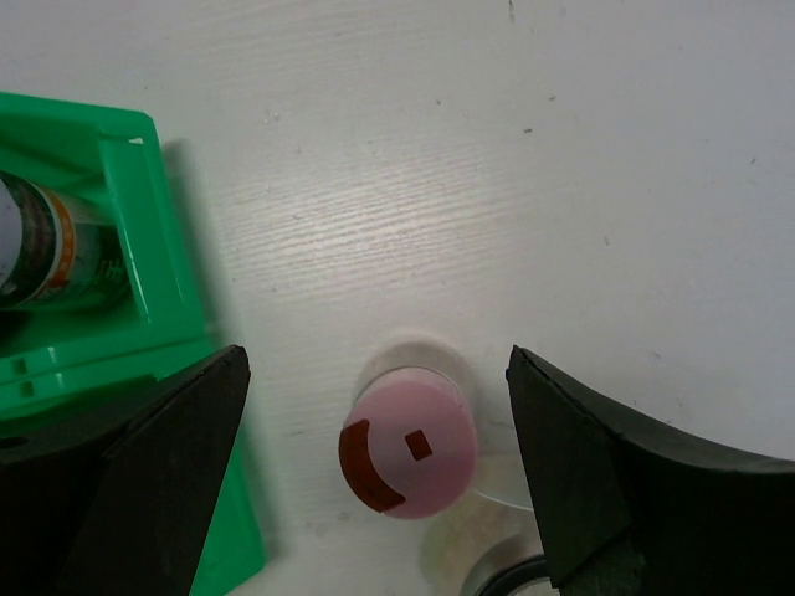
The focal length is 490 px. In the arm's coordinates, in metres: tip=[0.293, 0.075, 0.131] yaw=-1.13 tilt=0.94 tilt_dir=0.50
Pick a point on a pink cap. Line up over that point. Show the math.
Pink cap: at (410, 450)
Going straight down, the gripper lands at: (403, 345)
Error right in the image ≈ 0.010 m
Error up in the image ≈ -0.031 m
Image right, in the arm's axes = (cos(yaw), sin(yaw)) = (cos(-1.13), sin(-1.13)) = (0.427, -0.904)
Image up, in the arm's axes = (-sin(yaw), cos(yaw)) = (0.904, 0.427)
Move = error right × image right + error up × image up = 0.010 × (0.427, -0.904) + (-0.031) × (0.904, 0.427) = (-0.024, -0.022) m
Goal = tip + move = (0.293, 0.075) + (-0.024, -0.022) = (0.269, 0.053) m
Distance to move = √((-0.024)² + (-0.022)²) = 0.033 m
Lined up before moving (within 0.02 m)? 0.033 ≥ 0.02, so no
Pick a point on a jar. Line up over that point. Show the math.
Jar: at (50, 255)
Going straight down, the gripper lands at: (403, 345)
Error right in the image ≈ -0.148 m
Error up in the image ≈ 0.039 m
Image right, in the arm's axes = (cos(yaw), sin(yaw)) = (cos(-1.13), sin(-1.13)) = (0.427, -0.904)
Image up, in the arm's axes = (-sin(yaw), cos(yaw)) = (0.904, 0.427)
Move = error right × image right + error up × image up = -0.148 × (0.427, -0.904) + 0.039 × (0.904, 0.427) = (-0.028, 0.150) m
Goal = tip + move = (0.293, 0.075) + (-0.028, 0.150) = (0.265, 0.225) m
Distance to move = √((-0.028)² + 0.150²) = 0.153 m
Lined up before moving (within 0.02 m)? 0.153 ≥ 0.02, so no
